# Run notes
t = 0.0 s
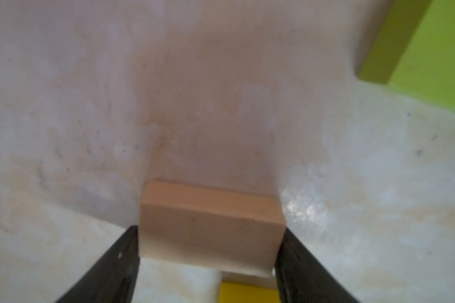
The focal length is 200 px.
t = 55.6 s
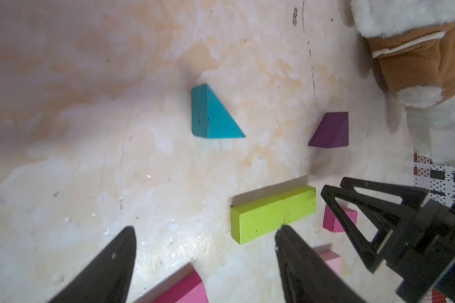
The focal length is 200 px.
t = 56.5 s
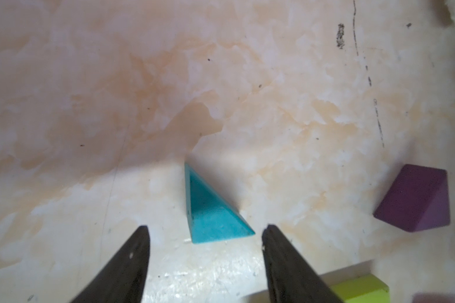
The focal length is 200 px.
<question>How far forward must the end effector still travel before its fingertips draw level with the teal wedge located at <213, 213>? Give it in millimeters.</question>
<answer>20 mm.</answer>
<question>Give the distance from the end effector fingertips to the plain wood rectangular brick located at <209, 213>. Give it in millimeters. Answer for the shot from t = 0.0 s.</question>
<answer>25 mm.</answer>
